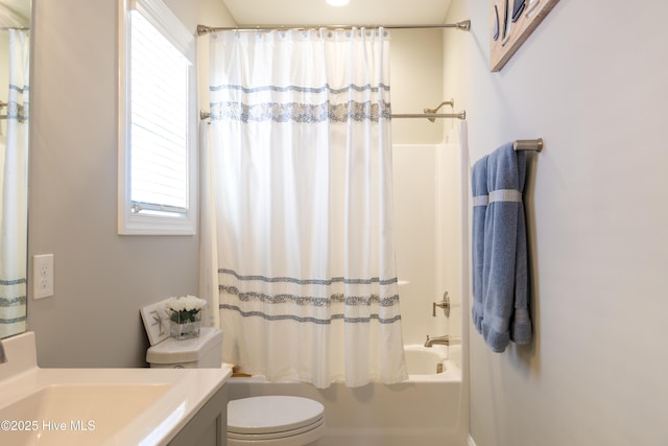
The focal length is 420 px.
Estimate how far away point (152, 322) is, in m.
1.693
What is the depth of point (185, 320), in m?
1.723
